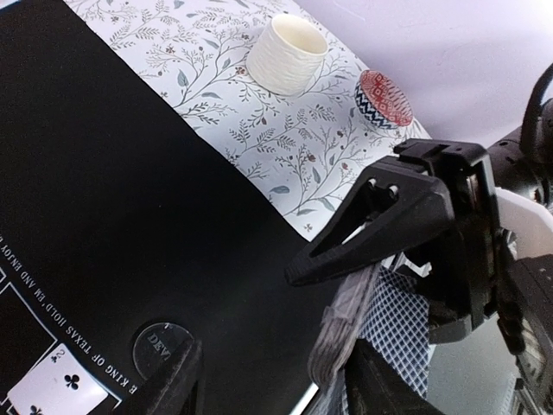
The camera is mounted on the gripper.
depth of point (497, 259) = 11.4cm
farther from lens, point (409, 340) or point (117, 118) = point (117, 118)
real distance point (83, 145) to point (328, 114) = 34.7cm
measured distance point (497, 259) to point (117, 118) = 35.6cm
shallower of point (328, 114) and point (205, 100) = point (205, 100)
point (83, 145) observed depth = 26.2cm
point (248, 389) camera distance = 24.1cm
